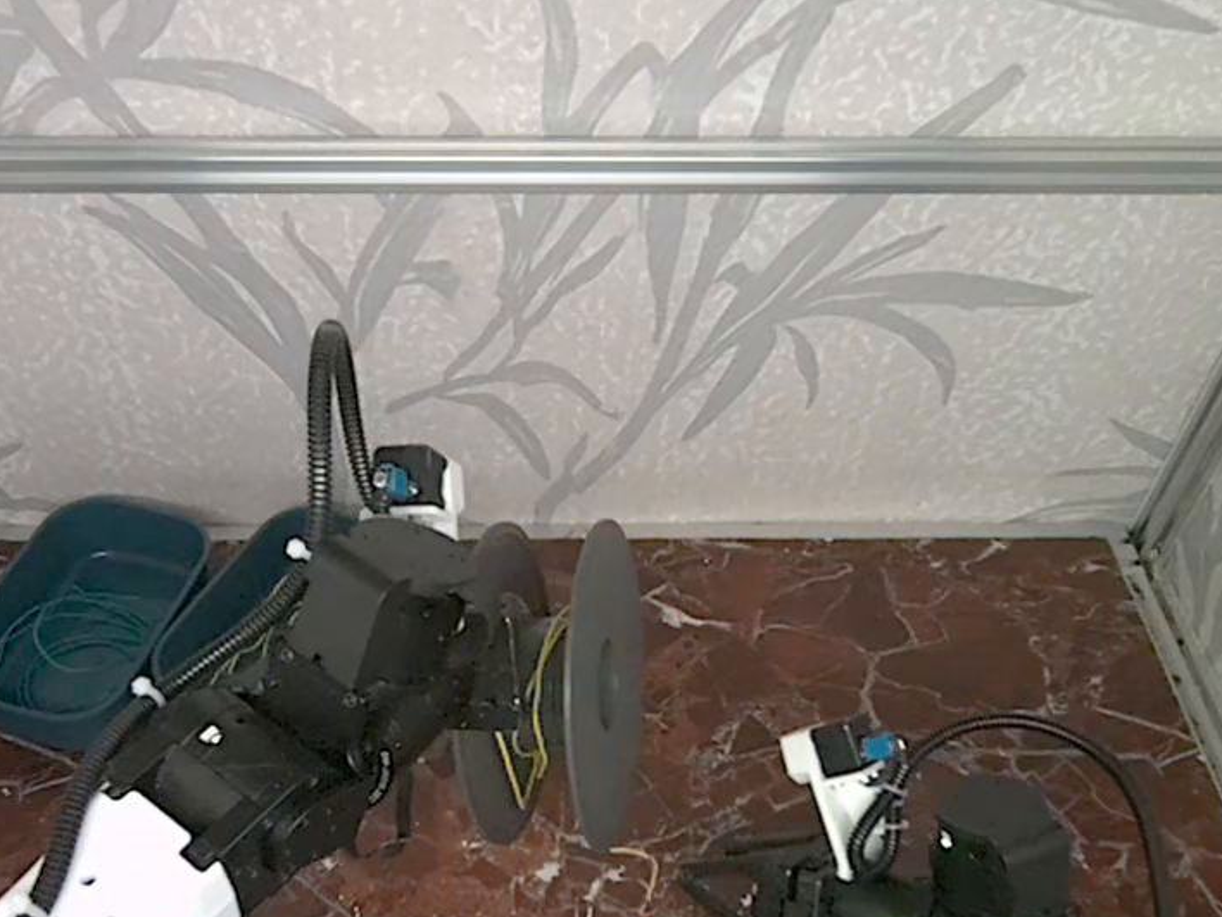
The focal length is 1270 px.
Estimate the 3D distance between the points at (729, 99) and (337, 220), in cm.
31.9
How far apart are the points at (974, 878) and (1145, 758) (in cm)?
50.2
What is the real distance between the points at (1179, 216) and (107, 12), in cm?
84.7
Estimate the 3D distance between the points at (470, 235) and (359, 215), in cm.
9.1
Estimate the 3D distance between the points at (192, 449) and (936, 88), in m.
0.707
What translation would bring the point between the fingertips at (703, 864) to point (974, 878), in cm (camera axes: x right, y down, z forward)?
11.8, -2.0, -15.6
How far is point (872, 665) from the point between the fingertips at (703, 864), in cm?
39.4
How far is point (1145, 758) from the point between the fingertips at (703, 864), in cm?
48.6
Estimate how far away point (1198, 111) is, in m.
0.962
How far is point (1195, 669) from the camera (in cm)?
119.5
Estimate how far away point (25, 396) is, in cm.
115.9
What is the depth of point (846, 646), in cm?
115.1
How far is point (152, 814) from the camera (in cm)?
48.9
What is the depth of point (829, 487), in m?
1.250
